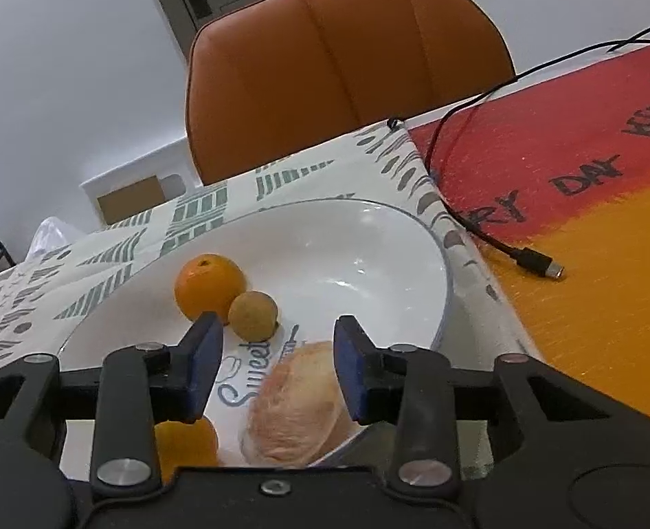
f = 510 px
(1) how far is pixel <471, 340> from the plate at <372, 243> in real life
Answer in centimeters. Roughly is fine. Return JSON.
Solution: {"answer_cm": 8}
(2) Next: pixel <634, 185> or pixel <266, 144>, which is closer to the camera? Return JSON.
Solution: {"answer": "pixel <634, 185>"}
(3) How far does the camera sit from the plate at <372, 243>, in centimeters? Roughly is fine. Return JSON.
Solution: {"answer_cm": 26}
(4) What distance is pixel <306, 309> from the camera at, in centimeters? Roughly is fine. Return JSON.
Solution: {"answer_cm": 27}
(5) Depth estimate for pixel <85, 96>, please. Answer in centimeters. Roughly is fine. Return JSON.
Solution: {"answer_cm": 155}
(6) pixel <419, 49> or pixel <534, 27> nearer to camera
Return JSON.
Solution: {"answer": "pixel <419, 49>"}
